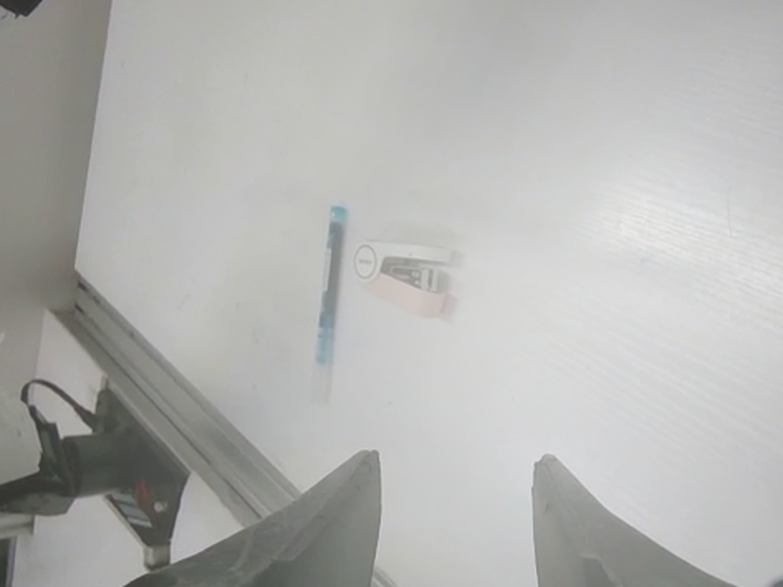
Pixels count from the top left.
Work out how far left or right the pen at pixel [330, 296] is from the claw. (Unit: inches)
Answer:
left 4.0 inches
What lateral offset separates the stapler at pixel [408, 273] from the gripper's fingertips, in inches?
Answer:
left 1.5 inches
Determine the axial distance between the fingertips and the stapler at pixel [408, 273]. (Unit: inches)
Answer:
8.8 inches
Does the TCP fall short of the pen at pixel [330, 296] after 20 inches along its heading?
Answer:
no
